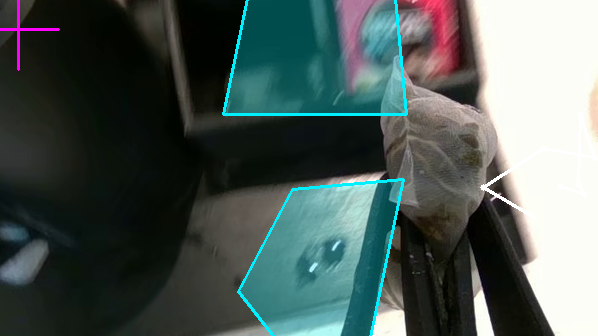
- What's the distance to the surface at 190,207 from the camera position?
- 36.5 cm
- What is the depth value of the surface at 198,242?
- 35.8 cm
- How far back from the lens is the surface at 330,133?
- 33.7 cm
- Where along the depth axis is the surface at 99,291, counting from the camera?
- 35.6 cm
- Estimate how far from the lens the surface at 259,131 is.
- 32.4 cm
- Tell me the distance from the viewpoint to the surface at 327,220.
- 35.2 cm
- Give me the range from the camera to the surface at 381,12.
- 33.1 cm
